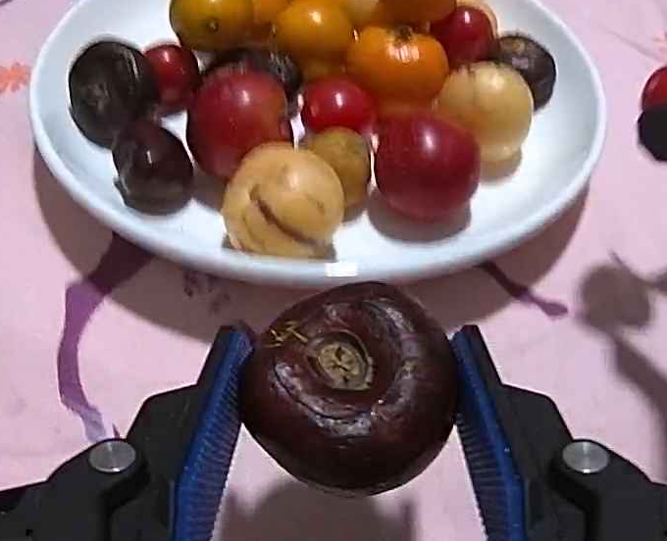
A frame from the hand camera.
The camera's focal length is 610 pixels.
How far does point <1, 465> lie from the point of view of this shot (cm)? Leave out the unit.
16.2

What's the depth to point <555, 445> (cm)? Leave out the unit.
8.6

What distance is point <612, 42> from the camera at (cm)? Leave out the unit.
32.9

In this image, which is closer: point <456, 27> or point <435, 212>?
point <435, 212>

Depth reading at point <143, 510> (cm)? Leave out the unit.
7.5

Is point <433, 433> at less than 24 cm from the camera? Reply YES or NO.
YES

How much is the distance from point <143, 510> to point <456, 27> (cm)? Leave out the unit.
23.8

